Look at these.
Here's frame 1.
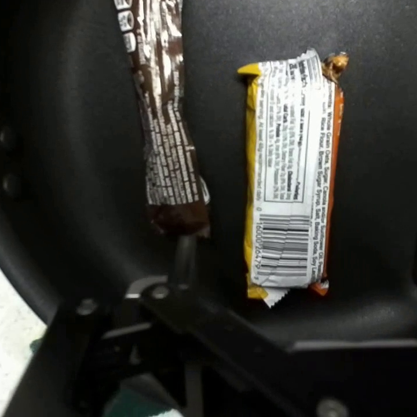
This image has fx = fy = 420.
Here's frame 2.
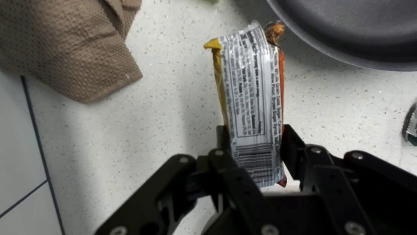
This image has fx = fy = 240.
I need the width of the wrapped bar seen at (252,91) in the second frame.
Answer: 39 mm
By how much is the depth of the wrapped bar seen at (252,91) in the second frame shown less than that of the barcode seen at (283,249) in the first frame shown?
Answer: 57 mm
